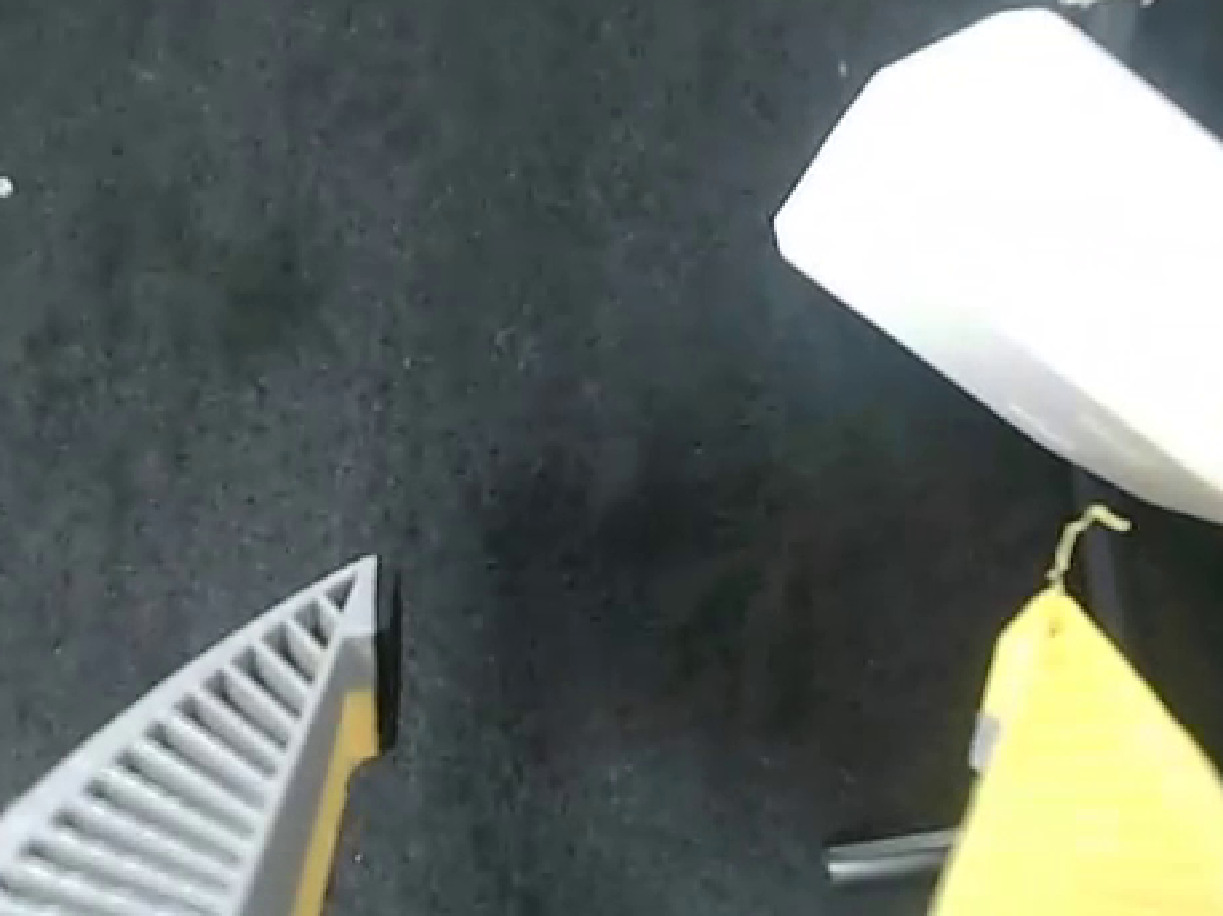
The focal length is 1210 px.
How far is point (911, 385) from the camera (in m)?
0.128
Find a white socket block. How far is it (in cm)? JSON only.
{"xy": [1077, 281], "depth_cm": 9.9}
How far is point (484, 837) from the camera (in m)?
0.140
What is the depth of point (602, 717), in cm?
13.6
